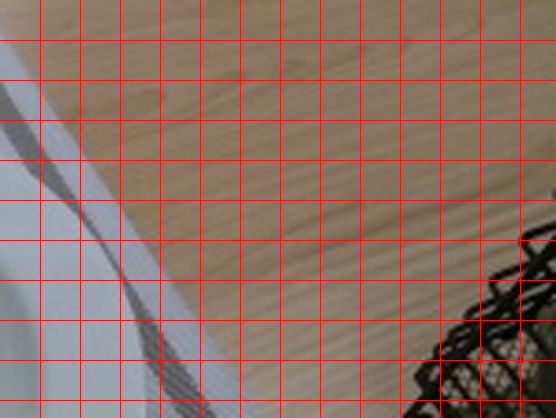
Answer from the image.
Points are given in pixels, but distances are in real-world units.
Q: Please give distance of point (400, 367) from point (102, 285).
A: 12.0 centimeters
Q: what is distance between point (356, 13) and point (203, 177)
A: 18.4 centimeters
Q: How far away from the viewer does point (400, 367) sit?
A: 31.0 centimeters
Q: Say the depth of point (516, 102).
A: 46.0 centimeters
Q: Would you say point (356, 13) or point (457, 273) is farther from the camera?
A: Point (356, 13)
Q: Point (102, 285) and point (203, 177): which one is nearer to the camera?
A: Point (102, 285)
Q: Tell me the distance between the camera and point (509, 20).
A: 52.5 centimeters
